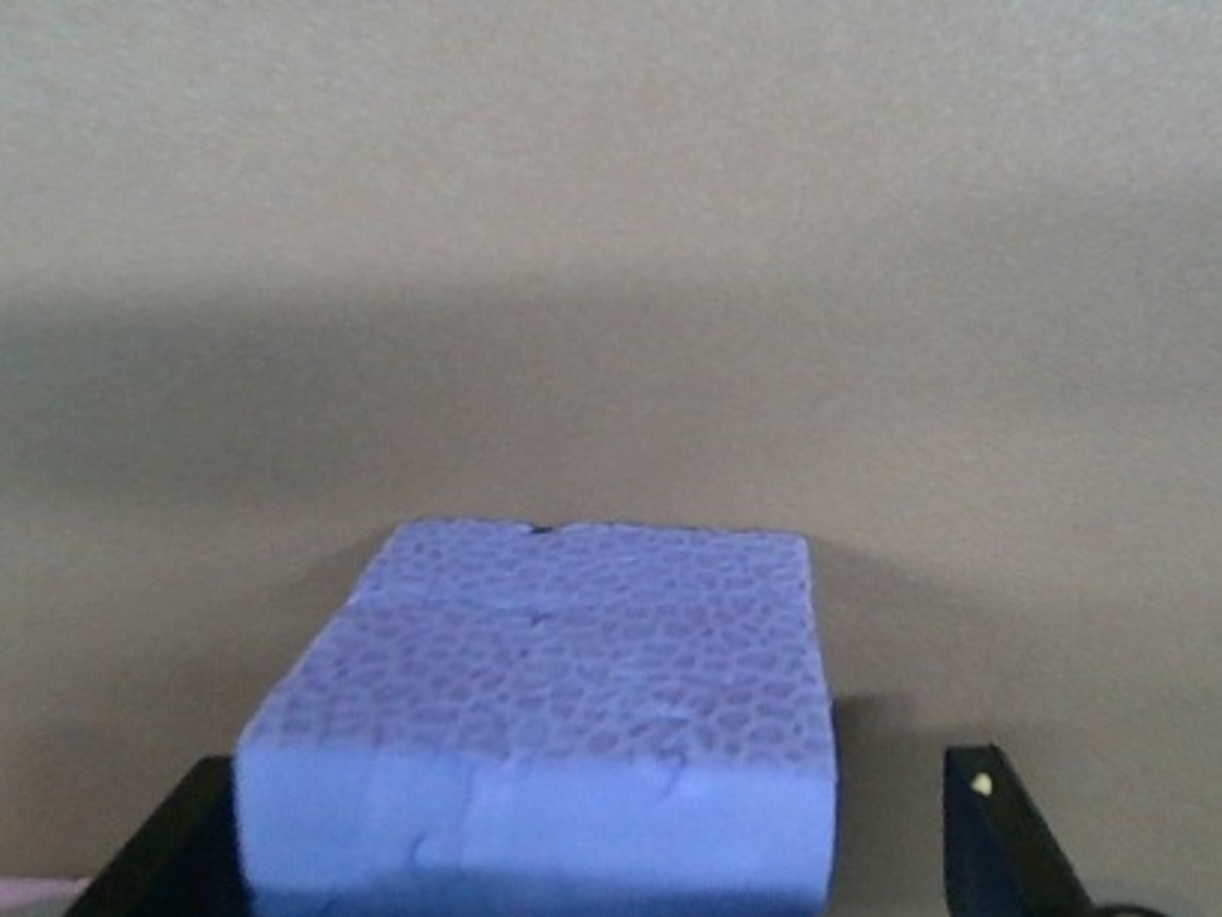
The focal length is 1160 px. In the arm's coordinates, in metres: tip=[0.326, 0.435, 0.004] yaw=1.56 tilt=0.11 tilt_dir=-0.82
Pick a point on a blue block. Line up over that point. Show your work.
Blue block: at (543, 759)
Spot straight below the gripper: (607, 765)
Error right in the picture: about 0.002 m
Error up in the picture: about 0.031 m
Picture right, in the arm's axes = (cos(yaw), sin(yaw)) = (cos(1.56), sin(1.56)) = (0.011, 1.000)
Picture up, in the arm's axes = (-sin(yaw), cos(yaw)) = (-1.000, 0.011)
Move = error right * picture right + error up * picture up = 0.002 * (0.011, 1.000) + 0.031 * (-1.000, 0.011) = (-0.031, 0.002) m
New position = tip + move = (0.326, 0.435) + (-0.031, 0.002) = (0.295, 0.437) m
Length of the move = sqrt((-0.031)^2 + 0.002^2) = 0.031 m
Lined up before the move (within 0.02 m)? 0.031 >= 0.02, so no
